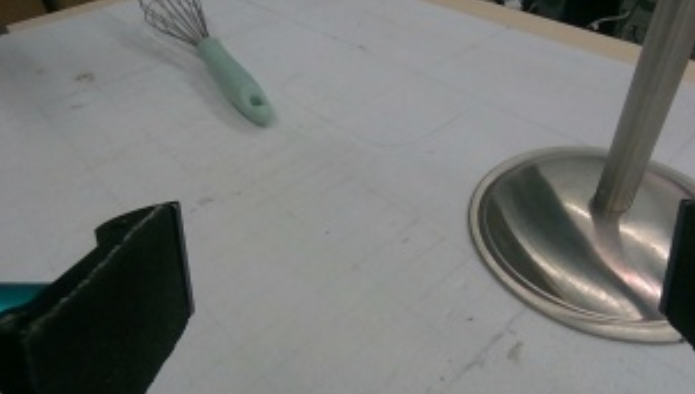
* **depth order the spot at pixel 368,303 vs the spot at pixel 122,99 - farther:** the spot at pixel 122,99
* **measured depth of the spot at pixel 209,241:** 284 mm
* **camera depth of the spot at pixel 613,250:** 240 mm
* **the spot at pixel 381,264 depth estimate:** 260 mm
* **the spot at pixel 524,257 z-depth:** 248 mm
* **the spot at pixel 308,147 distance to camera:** 348 mm
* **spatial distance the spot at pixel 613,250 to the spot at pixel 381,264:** 116 mm
